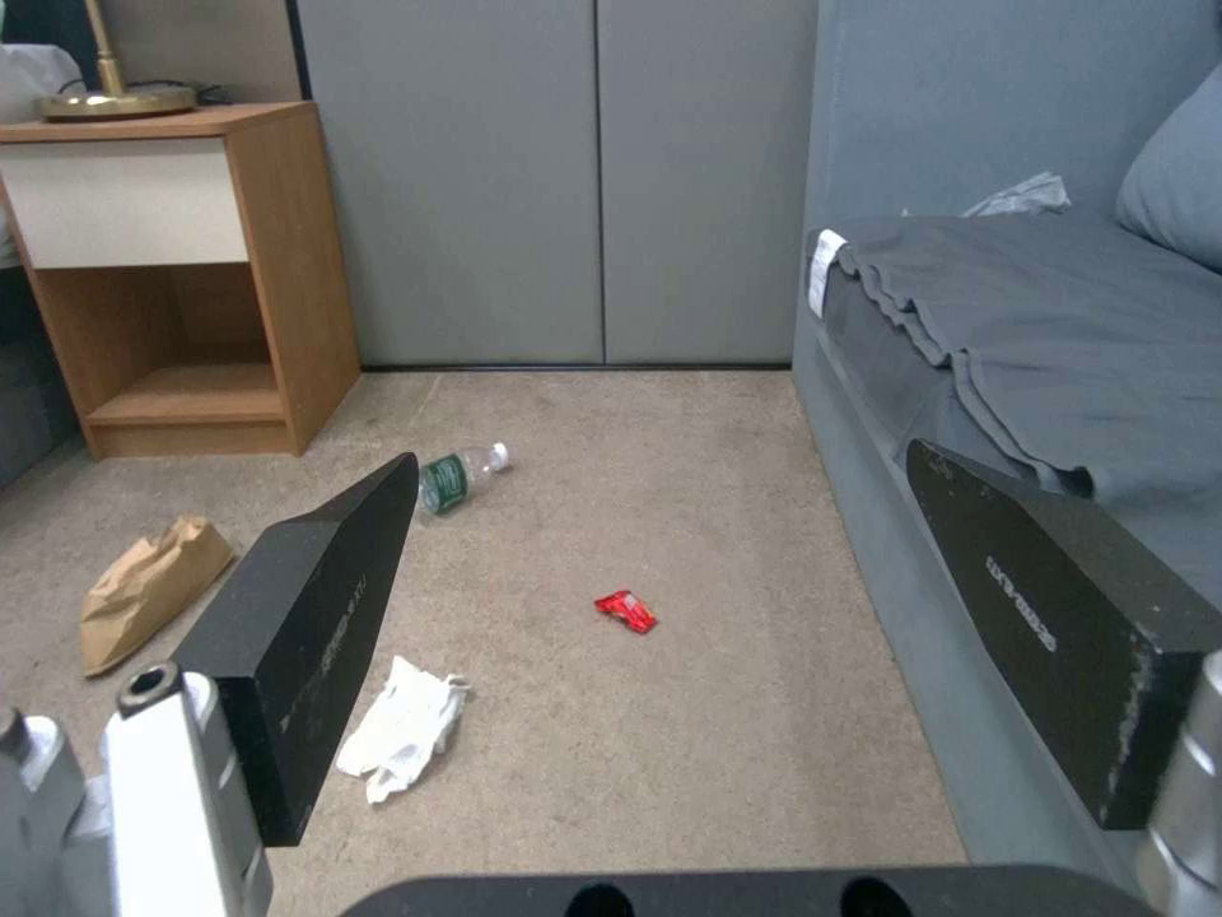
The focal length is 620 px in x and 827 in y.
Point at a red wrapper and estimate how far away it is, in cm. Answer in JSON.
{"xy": [621, 603], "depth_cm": 80.1}
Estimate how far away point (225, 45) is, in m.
1.161
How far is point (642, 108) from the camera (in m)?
1.153
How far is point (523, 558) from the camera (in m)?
0.883
